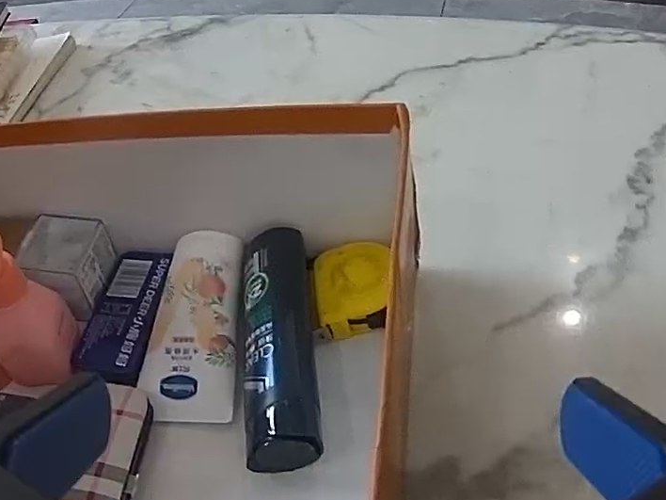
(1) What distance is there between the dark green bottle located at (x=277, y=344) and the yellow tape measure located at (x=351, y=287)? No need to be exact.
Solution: Approximately 6cm
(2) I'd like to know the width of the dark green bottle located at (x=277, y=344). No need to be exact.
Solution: Approximately 4cm
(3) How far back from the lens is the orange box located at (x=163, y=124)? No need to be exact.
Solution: Approximately 35cm
